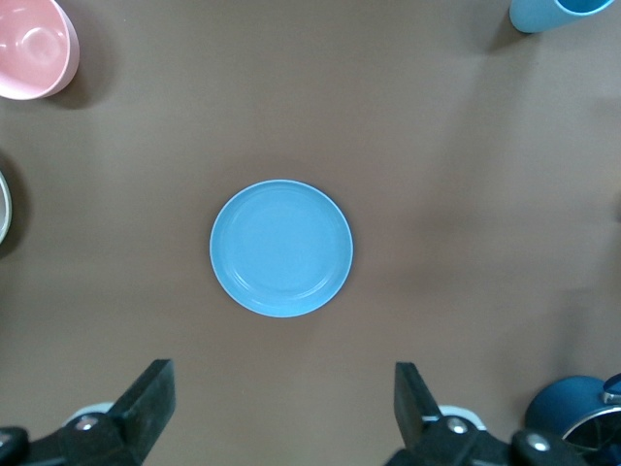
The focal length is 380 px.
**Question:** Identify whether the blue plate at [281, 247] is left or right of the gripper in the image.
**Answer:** left

